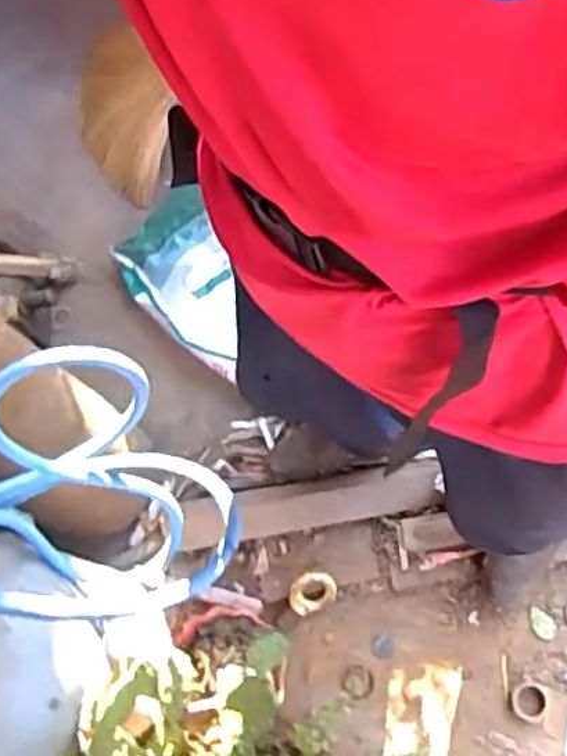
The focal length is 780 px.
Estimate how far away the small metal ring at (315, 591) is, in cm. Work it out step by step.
Opposite edges: (288, 594), (337, 594)
True span ≈ 8.1 cm
Span in the image = 337 − 288 = 49 px
Depth = focal length × true span / span in the image = 780 × 8.1 / 49 = 128.9 cm
